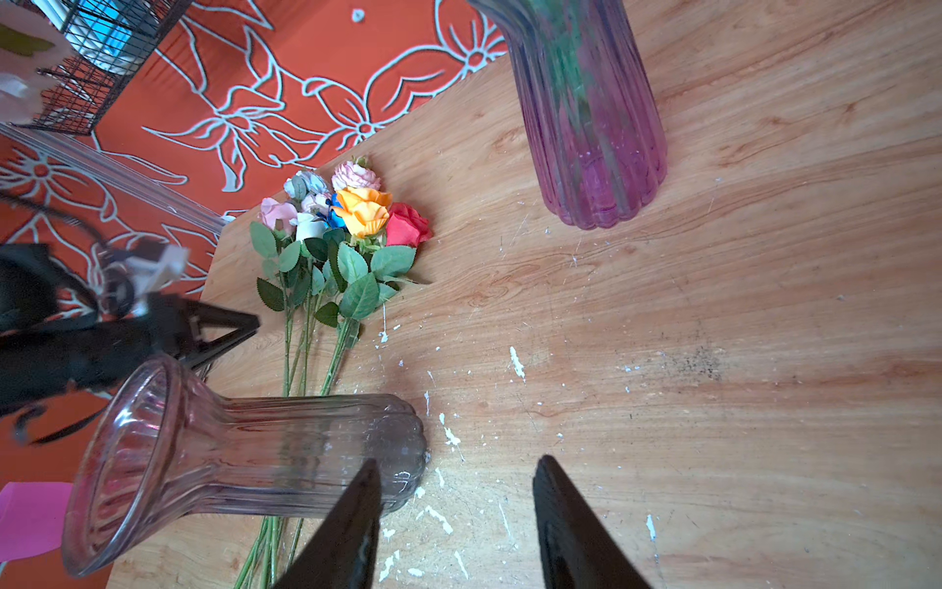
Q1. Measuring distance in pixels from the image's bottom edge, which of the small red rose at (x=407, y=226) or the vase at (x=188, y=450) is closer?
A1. the vase

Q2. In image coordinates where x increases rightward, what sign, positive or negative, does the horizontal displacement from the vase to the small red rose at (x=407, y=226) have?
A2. positive

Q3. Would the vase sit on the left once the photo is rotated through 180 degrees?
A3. no

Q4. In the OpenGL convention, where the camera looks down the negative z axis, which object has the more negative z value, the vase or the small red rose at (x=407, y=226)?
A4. the small red rose

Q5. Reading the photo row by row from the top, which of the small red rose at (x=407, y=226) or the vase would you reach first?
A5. the small red rose

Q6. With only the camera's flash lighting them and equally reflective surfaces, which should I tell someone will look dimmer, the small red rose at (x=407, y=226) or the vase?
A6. the small red rose

